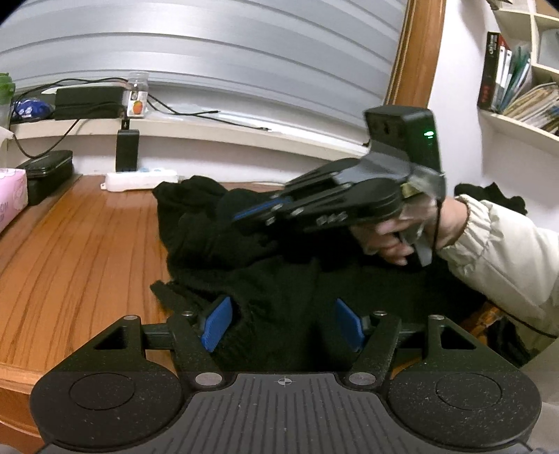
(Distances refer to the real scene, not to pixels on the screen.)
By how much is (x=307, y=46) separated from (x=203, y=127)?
34.2 centimetres

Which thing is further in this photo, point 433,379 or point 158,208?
point 158,208

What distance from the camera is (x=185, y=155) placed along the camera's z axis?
460 mm

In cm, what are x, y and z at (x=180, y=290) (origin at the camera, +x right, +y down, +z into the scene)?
(-8.5, 4.0, 19.5)

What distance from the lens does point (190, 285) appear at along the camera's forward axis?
19.7 centimetres

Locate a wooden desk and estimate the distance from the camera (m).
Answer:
(70, 251), 0.198 m

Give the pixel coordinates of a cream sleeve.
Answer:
[496, 251]

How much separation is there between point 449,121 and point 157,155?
3.097 feet

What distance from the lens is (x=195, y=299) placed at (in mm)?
188

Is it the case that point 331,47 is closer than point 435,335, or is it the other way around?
point 435,335

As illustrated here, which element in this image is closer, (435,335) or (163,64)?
(435,335)

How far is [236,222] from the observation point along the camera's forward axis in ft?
0.812

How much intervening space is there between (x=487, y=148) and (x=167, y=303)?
4.378 feet

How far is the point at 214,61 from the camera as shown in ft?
1.448

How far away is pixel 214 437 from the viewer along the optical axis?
0.038m

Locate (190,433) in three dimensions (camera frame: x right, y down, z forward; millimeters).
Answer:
(-19, 38, 38)

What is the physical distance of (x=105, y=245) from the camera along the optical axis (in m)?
0.227

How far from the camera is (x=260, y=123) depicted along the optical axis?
563mm

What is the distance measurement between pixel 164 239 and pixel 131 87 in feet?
0.956
